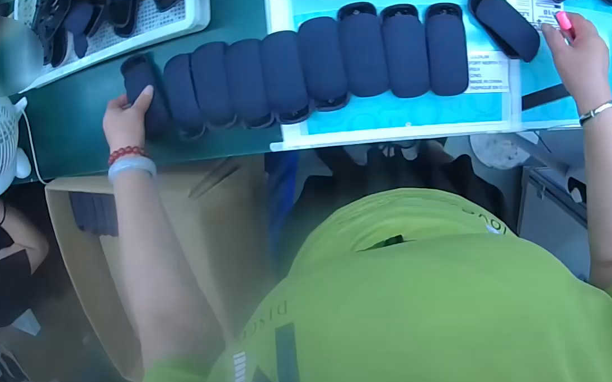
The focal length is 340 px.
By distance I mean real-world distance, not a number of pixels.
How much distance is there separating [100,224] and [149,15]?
42.6 centimetres

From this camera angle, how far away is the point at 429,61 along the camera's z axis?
389 millimetres

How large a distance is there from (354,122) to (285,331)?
0.318 m

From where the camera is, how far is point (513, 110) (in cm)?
40.6

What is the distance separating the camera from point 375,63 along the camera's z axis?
0.404m

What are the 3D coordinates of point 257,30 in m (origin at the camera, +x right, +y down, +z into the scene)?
(-0.075, -0.212, 0.424)

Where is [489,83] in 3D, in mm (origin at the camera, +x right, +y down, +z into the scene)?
(245, -147, 401)

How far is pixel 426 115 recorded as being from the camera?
432mm

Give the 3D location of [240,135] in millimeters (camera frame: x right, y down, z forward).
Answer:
(-95, -76, 477)

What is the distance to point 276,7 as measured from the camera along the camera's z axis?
41.0cm

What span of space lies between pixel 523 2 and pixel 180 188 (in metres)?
0.559

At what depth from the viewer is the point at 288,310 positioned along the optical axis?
219 mm

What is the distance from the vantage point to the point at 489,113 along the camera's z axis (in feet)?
1.360

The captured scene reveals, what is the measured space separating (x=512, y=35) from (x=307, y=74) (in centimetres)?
27.7

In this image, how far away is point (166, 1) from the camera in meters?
0.384

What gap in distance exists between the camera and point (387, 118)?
0.443m
